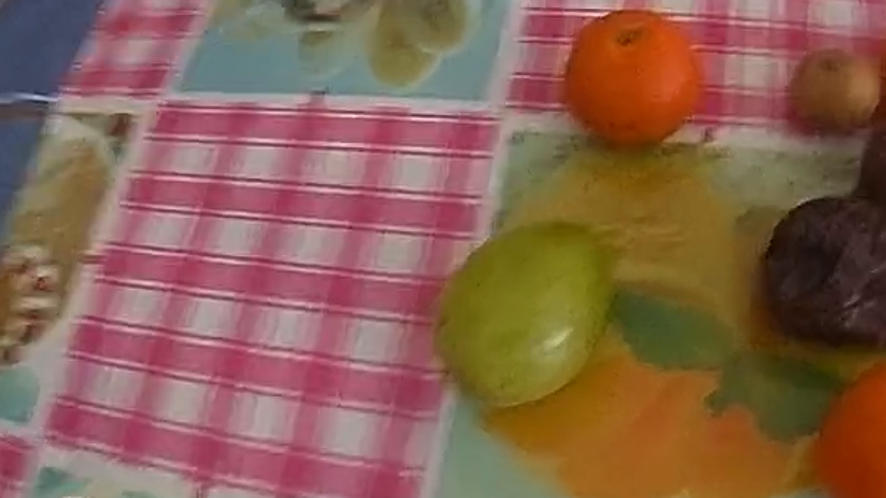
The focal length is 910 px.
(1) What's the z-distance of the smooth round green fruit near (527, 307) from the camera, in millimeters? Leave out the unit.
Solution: 207
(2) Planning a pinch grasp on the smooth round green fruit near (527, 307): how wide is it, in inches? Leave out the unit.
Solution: 1.9
